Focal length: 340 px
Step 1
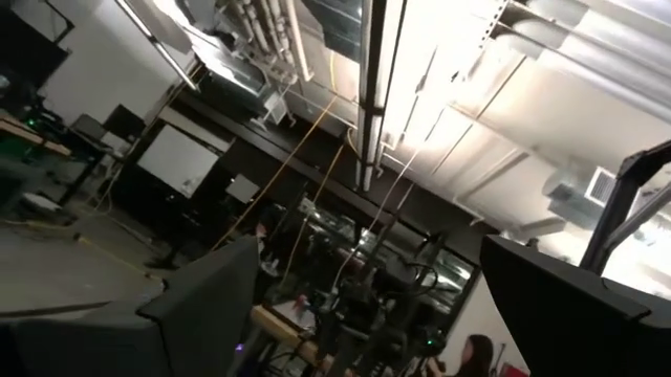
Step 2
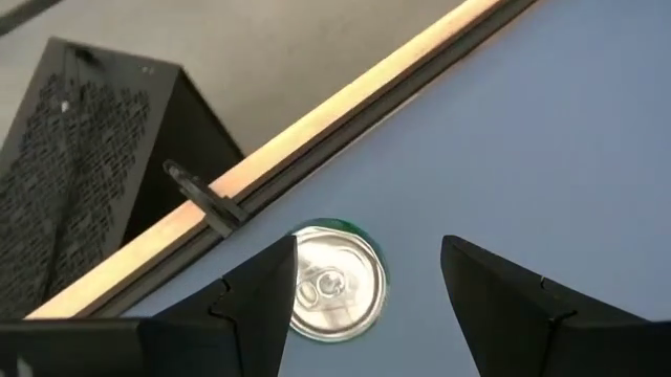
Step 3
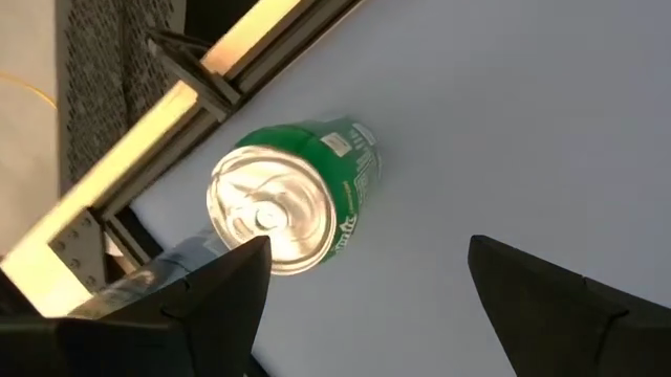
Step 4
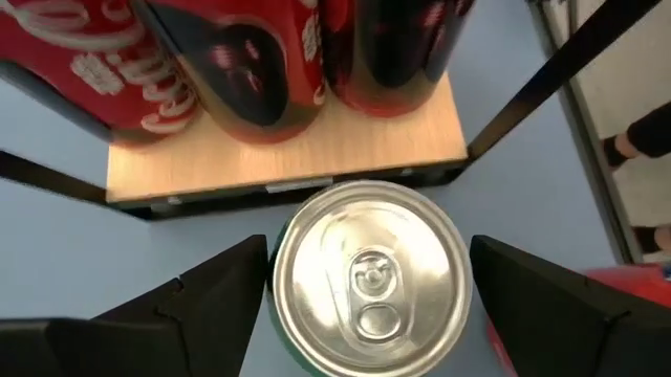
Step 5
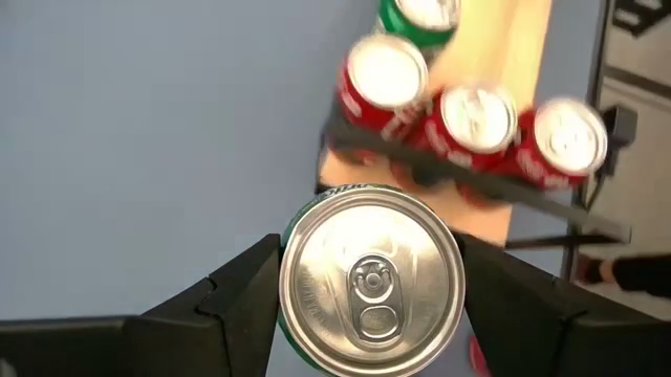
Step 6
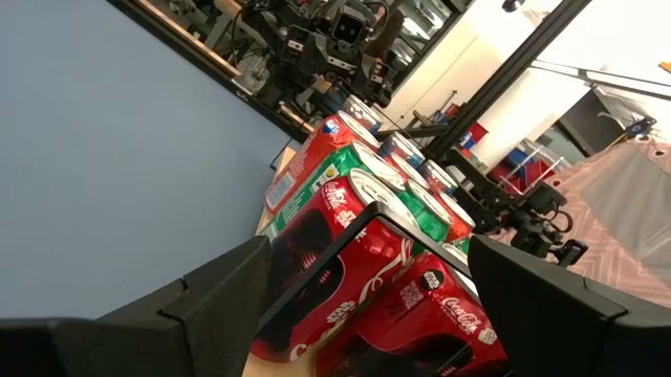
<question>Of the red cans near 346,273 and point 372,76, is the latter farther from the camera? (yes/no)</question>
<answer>yes</answer>
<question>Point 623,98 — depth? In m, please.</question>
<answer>3.60 metres</answer>
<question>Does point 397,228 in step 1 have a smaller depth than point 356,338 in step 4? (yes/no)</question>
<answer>no</answer>
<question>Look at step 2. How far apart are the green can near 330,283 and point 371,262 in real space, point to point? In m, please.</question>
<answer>0.02 metres</answer>
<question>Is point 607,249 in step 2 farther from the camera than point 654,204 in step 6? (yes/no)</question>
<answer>no</answer>
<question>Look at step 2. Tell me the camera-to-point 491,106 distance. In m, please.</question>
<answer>0.33 metres</answer>
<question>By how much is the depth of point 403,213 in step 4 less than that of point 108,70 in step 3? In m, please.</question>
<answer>0.45 metres</answer>
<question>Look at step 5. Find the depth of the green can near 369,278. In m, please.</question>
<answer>0.10 metres</answer>
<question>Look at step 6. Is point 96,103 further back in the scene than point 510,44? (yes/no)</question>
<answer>no</answer>
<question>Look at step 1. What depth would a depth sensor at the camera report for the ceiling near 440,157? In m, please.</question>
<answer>3.82 metres</answer>
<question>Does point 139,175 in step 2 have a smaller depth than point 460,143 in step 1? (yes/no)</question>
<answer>yes</answer>
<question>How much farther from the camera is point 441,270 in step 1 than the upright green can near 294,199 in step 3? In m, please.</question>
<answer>4.59 metres</answer>
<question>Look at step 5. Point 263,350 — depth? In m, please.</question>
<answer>0.08 metres</answer>
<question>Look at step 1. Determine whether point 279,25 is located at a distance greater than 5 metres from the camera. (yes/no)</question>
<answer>no</answer>
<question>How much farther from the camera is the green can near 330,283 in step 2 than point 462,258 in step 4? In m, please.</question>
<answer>0.07 metres</answer>
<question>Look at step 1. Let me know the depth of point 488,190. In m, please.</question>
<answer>3.98 metres</answer>
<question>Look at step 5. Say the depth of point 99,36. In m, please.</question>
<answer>0.37 metres</answer>
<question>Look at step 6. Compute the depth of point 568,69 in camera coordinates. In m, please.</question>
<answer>3.50 metres</answer>
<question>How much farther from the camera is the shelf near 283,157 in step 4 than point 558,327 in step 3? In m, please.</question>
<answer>0.11 metres</answer>
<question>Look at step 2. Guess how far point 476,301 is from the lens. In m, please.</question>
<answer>0.08 metres</answer>
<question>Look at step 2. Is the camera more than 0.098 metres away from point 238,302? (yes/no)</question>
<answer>no</answer>
